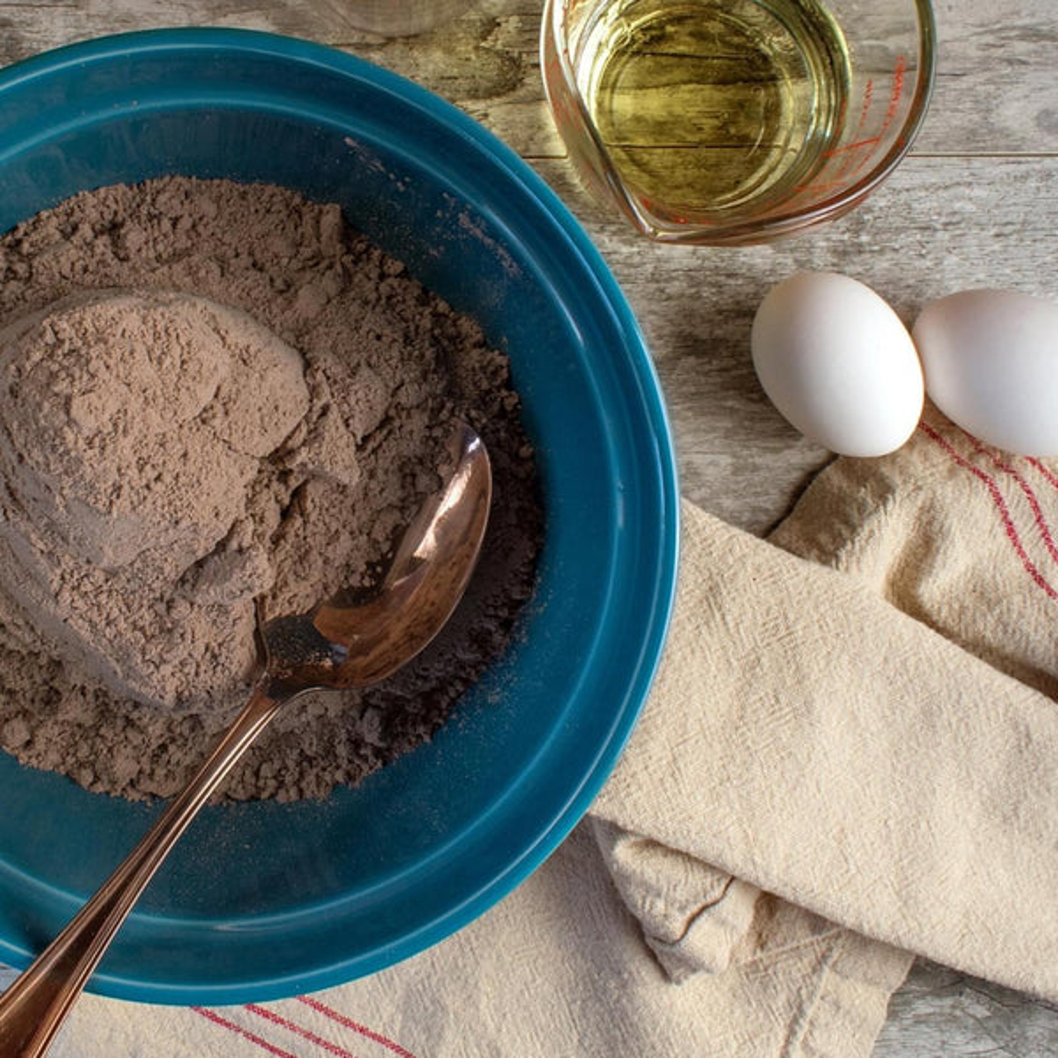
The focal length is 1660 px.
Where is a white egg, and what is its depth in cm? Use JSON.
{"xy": [838, 364], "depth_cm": 45.9}
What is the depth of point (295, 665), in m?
0.444
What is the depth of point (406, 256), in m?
0.461
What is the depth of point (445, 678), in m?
0.465
